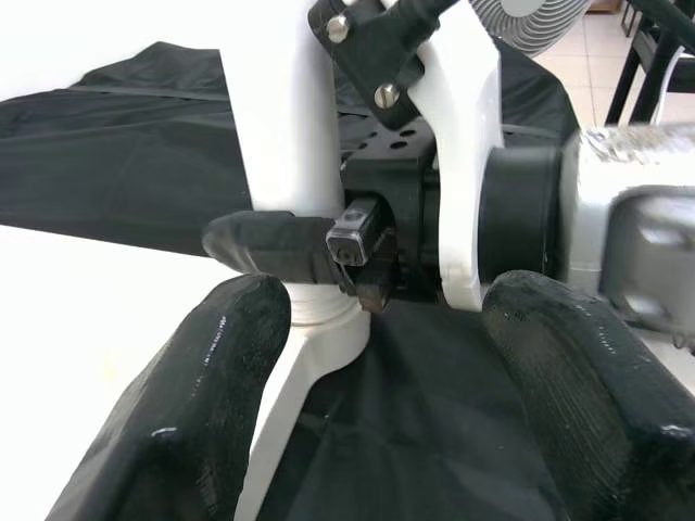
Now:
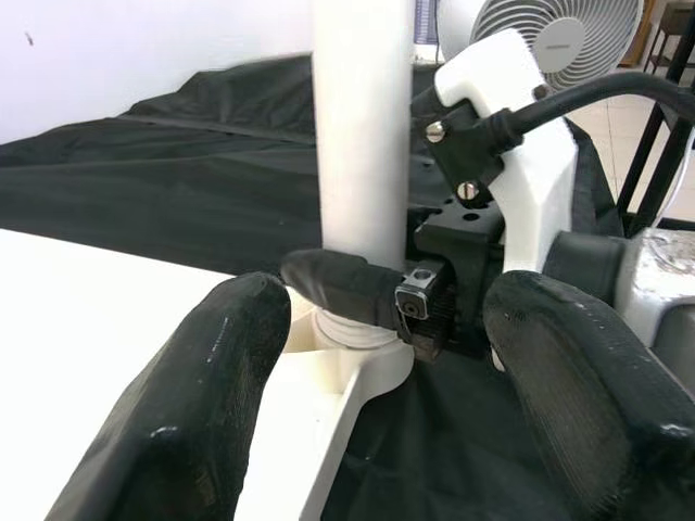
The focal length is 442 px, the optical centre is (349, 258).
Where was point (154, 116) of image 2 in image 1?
[108, 85]
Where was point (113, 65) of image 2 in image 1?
[58, 31]
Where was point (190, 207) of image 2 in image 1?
[145, 176]
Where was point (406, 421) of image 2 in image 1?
[367, 377]
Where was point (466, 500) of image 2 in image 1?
[426, 451]
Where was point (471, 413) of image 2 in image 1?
[433, 364]
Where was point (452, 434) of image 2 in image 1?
[413, 387]
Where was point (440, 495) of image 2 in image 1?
[399, 447]
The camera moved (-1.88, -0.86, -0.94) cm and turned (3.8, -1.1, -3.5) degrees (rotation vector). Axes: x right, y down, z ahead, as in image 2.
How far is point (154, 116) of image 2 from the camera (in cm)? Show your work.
Match in image 1: (108, 85)
Lens distortion: small
Corrected for the turn = (108, 85) rotated by (-3.8, 1.1, 3.5) degrees = (134, 106)
Disparity in x = 134 − 154 = -20 px
Pixels from centre = 134 − 349 = -215 px
Depth = (focal length × move right − pixels from centre × move ahead) ÷ disparity = (442 × (-1.88) − (-215) × (-0.94)) ÷ (-20) = (-830.96 − 202.1) ÷ (-20) = -1033.06 ÷ (-20) = 51.7 cm
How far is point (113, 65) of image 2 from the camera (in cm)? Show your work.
Match in image 1: (58, 31)
Lens distortion: small
Corrected for the turn = (58, 31) rotated by (-3.8, 1.1, 3.5) degrees = (92, 53)
Disparity in x = 92 − 113 = -21 px
Pixels from centre = 92 − 349 = -257 px
Depth = (focal length × move right − pixels from centre × move ahead) ÷ disparity = (442 × (-1.88) − (-257) × (-0.94)) ÷ (-21) = (-830.96 − 241.58) ÷ (-21) = -1072.54 ÷ (-21) = 51.1 cm
